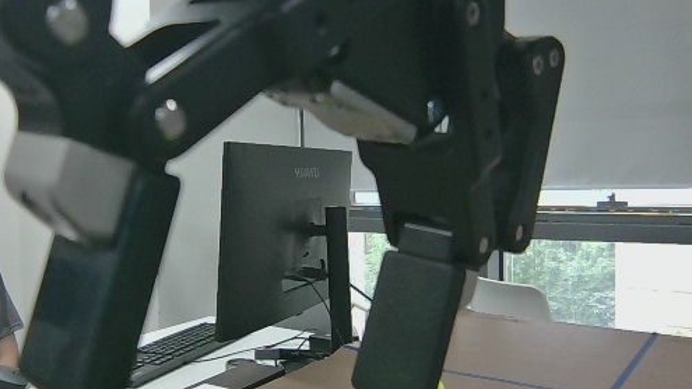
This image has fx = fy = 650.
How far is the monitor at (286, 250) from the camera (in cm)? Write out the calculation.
Actual size: about 31.7 cm
Endpoints: (284, 320), (291, 147)
Size in the image = sqrt((291 - 284)^2 + (320 - 147)^2) = 173 px
Distance from the camera = focal length * actual size / size in the image = 650 * 31.7 / 173 = 119.1 cm
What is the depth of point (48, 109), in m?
0.090
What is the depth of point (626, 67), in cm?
228.1
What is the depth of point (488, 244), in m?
0.175
